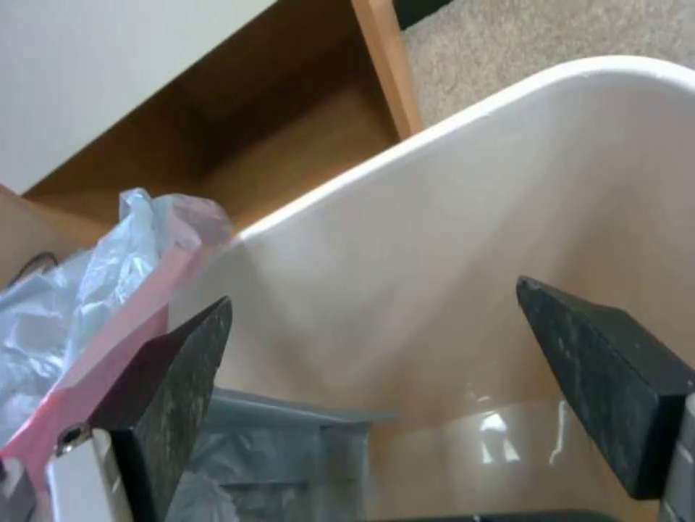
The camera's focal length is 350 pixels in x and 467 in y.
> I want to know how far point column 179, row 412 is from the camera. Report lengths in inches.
About 3.6 inches.
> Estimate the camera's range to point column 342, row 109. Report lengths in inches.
About 21.4 inches.
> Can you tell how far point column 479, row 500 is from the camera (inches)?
About 13.4 inches.
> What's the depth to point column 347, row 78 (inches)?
About 22.4 inches.
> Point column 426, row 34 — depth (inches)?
About 25.8 inches.
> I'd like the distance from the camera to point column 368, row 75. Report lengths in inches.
About 21.7 inches.
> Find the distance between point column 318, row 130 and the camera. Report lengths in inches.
About 21.6 inches.
